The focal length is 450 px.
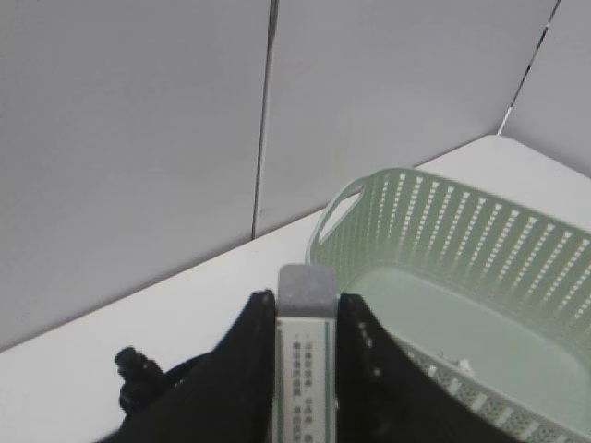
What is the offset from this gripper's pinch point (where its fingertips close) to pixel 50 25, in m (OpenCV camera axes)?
(-0.109, -0.114, 0.080)

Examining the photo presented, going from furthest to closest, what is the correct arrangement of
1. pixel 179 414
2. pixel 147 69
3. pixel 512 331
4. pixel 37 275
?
pixel 512 331, pixel 37 275, pixel 147 69, pixel 179 414

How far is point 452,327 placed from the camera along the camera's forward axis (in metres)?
0.34

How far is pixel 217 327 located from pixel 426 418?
259 mm

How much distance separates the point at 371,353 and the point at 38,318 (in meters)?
0.27

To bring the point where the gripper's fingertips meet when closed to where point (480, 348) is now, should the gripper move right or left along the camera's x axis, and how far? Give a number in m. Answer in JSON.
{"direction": "right", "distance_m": 0.129}

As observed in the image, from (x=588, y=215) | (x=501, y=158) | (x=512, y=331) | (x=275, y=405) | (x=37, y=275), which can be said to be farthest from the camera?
(x=501, y=158)

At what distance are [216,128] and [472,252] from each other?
8.34 inches

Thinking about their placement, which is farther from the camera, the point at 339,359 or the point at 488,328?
the point at 488,328

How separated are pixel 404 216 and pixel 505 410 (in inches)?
6.71

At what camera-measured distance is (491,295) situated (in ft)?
1.16

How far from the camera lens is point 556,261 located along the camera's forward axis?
322 millimetres

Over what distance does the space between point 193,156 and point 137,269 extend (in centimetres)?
9.1

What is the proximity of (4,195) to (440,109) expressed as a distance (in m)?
0.42

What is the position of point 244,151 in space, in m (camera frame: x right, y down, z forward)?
(-0.037, -0.039, 0.324)

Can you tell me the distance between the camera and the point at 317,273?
119 millimetres

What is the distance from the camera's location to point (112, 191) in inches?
10.52

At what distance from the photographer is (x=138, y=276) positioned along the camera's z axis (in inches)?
12.66

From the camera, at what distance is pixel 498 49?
514mm

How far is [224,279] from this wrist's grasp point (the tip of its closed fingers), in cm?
23.2

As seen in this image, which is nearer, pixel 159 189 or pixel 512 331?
pixel 159 189

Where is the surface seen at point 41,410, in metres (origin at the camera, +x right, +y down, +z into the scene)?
(-0.141, 0.113, 0.254)

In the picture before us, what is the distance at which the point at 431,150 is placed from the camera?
544mm

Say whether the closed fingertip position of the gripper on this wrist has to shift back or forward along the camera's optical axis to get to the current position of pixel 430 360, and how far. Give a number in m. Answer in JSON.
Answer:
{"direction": "forward", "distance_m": 0.094}

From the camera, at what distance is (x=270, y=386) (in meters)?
0.10

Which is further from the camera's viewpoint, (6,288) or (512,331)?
(512,331)

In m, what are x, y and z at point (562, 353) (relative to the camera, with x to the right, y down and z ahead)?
(0.193, 0.106, 0.331)
